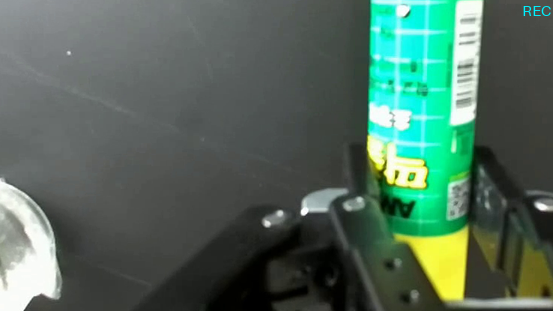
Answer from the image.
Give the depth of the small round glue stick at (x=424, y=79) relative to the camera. 14.2 centimetres
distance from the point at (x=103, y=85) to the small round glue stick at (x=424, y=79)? 10.8 centimetres
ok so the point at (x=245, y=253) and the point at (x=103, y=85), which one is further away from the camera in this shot the point at (x=103, y=85)
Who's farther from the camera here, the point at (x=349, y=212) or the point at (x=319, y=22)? the point at (x=319, y=22)
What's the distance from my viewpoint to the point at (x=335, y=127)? 18.9 centimetres
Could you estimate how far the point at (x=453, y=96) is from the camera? 14.4 centimetres
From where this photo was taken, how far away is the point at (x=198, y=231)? 20.2 centimetres
